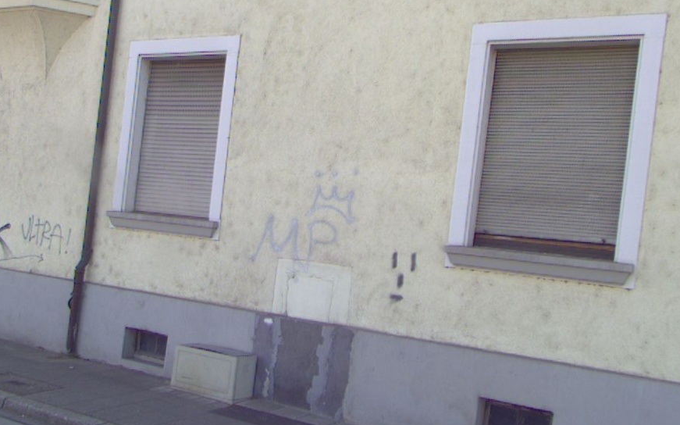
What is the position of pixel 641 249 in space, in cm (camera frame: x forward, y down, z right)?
(632, 29, 235)

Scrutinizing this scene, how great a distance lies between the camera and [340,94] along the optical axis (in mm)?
7587

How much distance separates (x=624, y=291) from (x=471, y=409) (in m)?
1.55

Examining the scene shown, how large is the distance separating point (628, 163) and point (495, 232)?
1.20 metres

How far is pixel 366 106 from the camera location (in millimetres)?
7457

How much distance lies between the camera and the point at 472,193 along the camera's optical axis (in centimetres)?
696

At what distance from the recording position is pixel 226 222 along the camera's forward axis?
8.02 metres

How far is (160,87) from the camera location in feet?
28.9

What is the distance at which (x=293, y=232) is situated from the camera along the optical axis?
766 centimetres

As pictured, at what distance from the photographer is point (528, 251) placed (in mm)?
6873

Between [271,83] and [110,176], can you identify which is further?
[110,176]

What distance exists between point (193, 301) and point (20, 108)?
144 inches

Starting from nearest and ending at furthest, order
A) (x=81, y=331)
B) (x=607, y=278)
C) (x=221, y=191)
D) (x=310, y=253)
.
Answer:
(x=607, y=278), (x=310, y=253), (x=221, y=191), (x=81, y=331)

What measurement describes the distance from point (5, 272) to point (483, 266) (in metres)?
6.04

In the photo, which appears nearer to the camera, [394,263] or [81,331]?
[394,263]

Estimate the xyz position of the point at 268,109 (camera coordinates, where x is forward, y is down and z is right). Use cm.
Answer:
(792, -101, -75)

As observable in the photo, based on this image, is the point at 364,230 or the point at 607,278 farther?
the point at 364,230

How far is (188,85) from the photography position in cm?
866

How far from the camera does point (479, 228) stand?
7045mm

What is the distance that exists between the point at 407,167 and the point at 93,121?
158 inches

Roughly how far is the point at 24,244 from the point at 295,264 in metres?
3.90

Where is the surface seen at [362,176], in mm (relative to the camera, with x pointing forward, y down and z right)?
(7410, -330, 201)

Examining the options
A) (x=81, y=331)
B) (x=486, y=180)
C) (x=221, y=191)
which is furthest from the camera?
(x=81, y=331)
